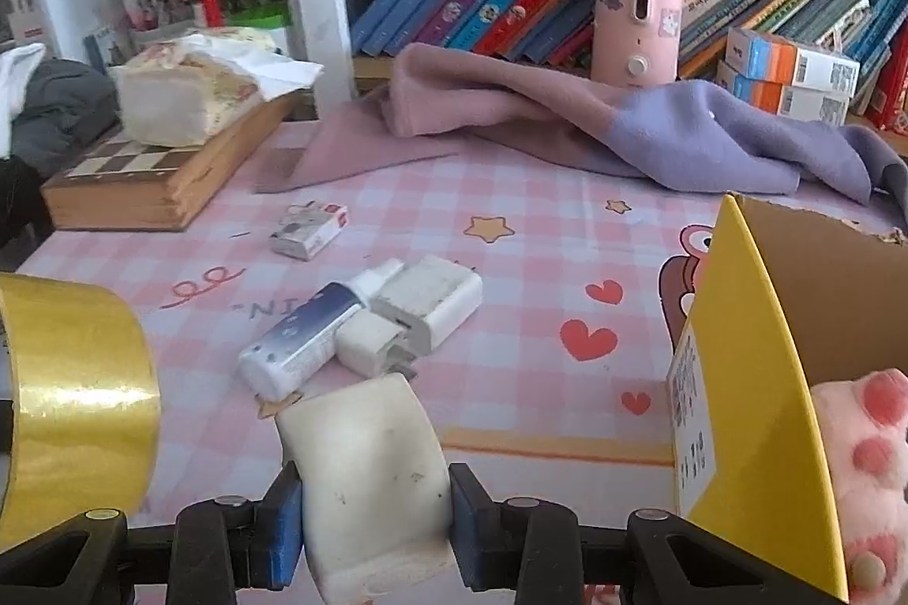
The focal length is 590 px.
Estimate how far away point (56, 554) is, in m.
0.07
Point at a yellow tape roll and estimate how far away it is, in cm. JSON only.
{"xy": [61, 350], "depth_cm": 14.9}
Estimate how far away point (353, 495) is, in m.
0.12
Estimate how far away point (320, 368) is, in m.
0.33
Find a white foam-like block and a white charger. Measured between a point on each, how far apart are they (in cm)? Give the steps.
White foam-like block: at (364, 446), depth ≈ 13.0 cm
White charger: at (430, 297), depth ≈ 32.2 cm
Offset in the image plane ≈ 5.7 cm
Depth offset = 32.2 − 13.0 = 19.2 cm
Distance = √(offset in the image plane² + depth offset²) = √(5.7² + 19.2²) = 20.0 cm
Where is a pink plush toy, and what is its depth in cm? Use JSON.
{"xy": [864, 415], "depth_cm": 17.2}
